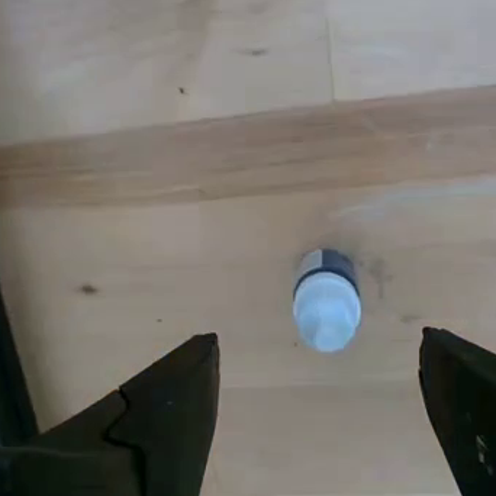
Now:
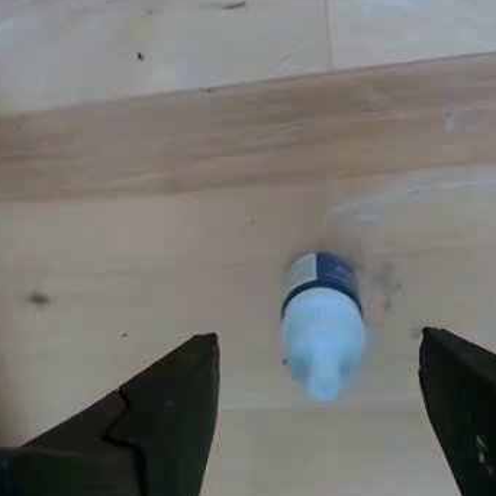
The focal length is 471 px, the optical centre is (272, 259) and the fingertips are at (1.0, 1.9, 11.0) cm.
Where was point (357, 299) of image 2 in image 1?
[356, 286]
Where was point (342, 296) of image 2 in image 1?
[342, 278]
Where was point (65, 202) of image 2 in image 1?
[116, 207]
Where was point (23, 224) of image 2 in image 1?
[80, 226]
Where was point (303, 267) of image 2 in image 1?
[311, 259]
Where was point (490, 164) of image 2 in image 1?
[463, 177]
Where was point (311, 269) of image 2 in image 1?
[317, 259]
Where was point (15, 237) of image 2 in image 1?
[73, 237]
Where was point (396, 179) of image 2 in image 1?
[387, 188]
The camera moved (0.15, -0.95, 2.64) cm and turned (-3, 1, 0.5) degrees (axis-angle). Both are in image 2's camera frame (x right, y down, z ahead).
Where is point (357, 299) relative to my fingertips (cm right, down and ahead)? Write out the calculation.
Match in image 1: (356, 286)
Lens distortion: small
Without the rotation = (356, 286) rotated by (3, -1, -0.5) degrees = (348, 261)
Parallax in y = 261 − 299 = -38 px
Pixels from centre = 261 − 259 = 2 px
Depth = (focal length × move down − pixels from centre × move ahead) / parallax = (471 × (-0.95) − 2 × 2.64) / (-38) = (-447.45 − 5.28) / (-38) = -452.73 / (-38) = 11.9 cm
Right of the camera = (x − centre x) × depth / focal length = (357 − 272) × 11.9 / 471 = 2.1 cm
Down from the camera = (y − centre y) × depth / focal length = (299 − 259) × 11.9 / 471 = 1.0 cm
Offset = (right, down, depth) − fingertips = (2.1, 1.0, 11.9) − (1.0, 1.9, 11.0) = (1.1, -0.9, 0.9) cm
If I closed now, would that point be between the fingertips? maybe
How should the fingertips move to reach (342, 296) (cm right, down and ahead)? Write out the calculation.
Match in image 1: (342, 278)
Lens distortion: small
Without the rotation = (342, 278) rotated by (3, -1, -0.5) degrees = (334, 253)
Parallax in y = 253 − 296 = -43 px
Pixels from centre = 253 − 259 = -6 px
Depth = (focal length × move down − pixels from centre × move ahead) / parallax = (471 × (-0.95) − (-6) × 2.64) / (-43) = (-447.45 − (-15.84)) / (-43) = -431.61 / (-43) = 10.0 cm
Right of the camera = (x − centre x) × depth / focal length = (342 − 272) × 10.0 / 471 = 1.5 cm
Down from the camera = (y − centre y) × depth / focal length = (296 − 259) × 10.0 / 471 = 0.8 cm
Offset = (right, down, depth) − fingertips = (1.5, 0.8, 10.0) − (1.0, 1.9, 11.0) = (0.5, -1.1, -1.0) cm
If I closed now, would that point be between the fingertips? maybe
